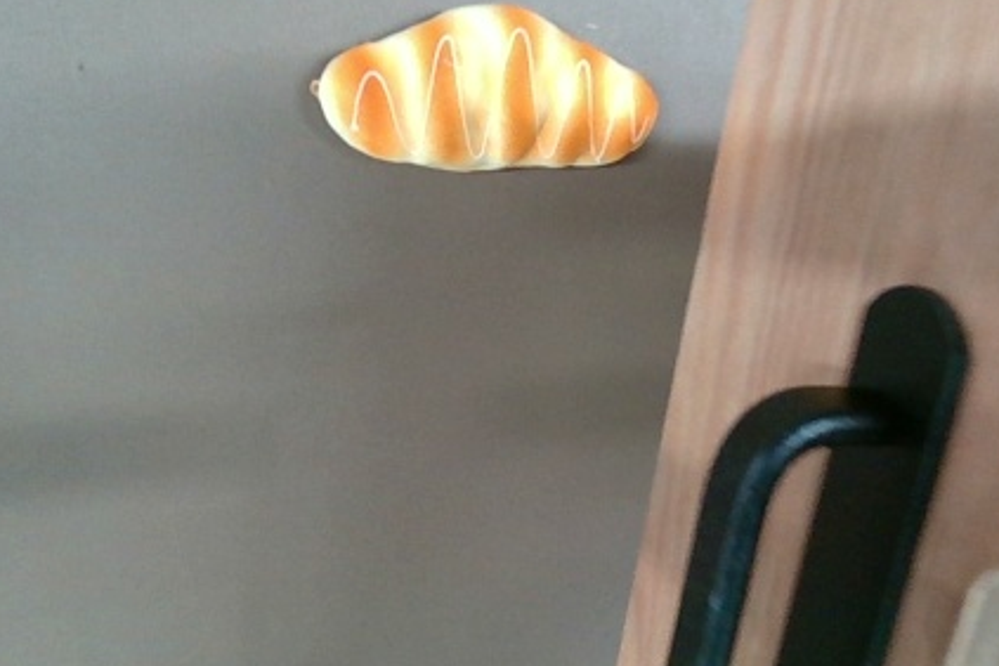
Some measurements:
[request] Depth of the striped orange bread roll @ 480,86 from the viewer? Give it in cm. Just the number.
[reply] 34.3
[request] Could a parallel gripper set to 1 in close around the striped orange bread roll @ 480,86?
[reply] no
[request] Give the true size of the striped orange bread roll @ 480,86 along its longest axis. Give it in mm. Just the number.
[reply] 133
